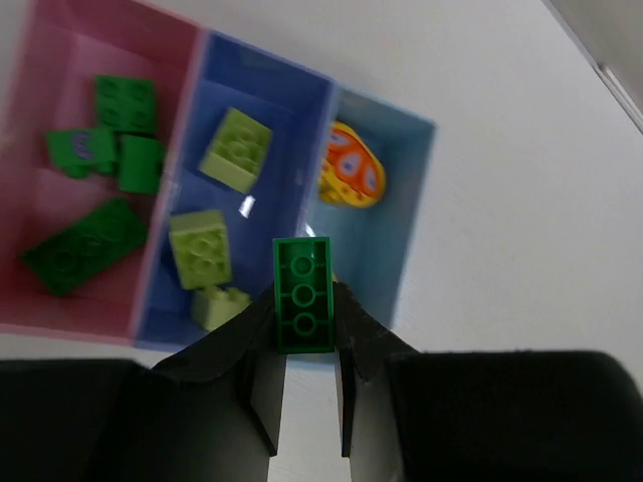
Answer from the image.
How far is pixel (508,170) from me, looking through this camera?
About 37.2 cm.

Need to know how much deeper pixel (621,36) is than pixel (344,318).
About 30.2 cm.

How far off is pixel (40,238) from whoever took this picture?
About 23.3 cm.

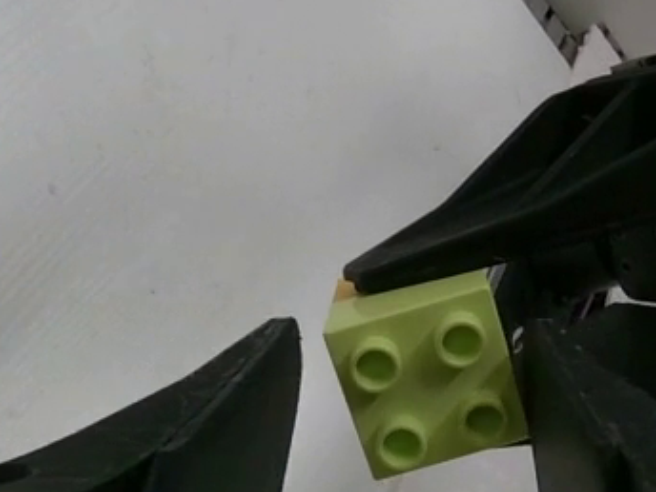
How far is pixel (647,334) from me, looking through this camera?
About 16.5 cm.

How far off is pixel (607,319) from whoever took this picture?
About 18.1 cm.

